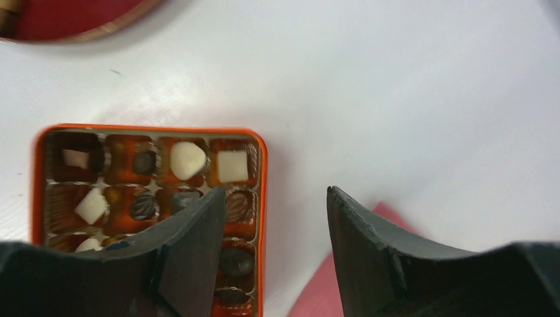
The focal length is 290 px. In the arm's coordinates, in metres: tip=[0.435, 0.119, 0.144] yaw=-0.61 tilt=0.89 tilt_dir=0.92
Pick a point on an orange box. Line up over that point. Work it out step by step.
Orange box: at (63, 183)
Where the gripper would land: (270, 176)
Offset right in the picture ≈ -0.173 m
Offset up in the picture ≈ -0.004 m
Picture right, in the arm's axes = (cos(yaw), sin(yaw)) = (cos(-0.61), sin(-0.61)) = (0.820, -0.573)
Picture up, in the arm's axes = (-sin(yaw), cos(yaw)) = (0.573, 0.820)
Move = offset right × picture right + offset up × picture up = -0.173 × (0.820, -0.573) + (-0.004) × (0.573, 0.820) = (-0.144, 0.096) m
New position = tip + move = (0.435, 0.119) + (-0.144, 0.096) = (0.291, 0.215) m
Length of the move = √((-0.144)² + 0.096²) = 0.173 m
Lined up already (within 0.02 m)? 0.173 ≥ 0.02, so no
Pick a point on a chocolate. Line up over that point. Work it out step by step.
Chocolate: at (236, 265)
Where the gripper would land: (270, 176)
Offset right in the picture ≈ -0.030 m
Offset up in the picture ≈ -0.074 m
Picture right, in the arm's axes = (cos(yaw), sin(yaw)) = (cos(-0.61), sin(-0.61)) = (0.820, -0.573)
Picture up, in the arm's axes = (-sin(yaw), cos(yaw)) = (0.573, 0.820)
Move = offset right × picture right + offset up × picture up = -0.030 × (0.820, -0.573) + (-0.074) × (0.573, 0.820) = (-0.067, -0.043) m
New position = tip + move = (0.435, 0.119) + (-0.067, -0.043) = (0.368, 0.076) m
Length of the move = √((-0.067)² + (-0.043)²) = 0.080 m
Lined up already (within 0.02 m)? 0.080 ≥ 0.02, so no
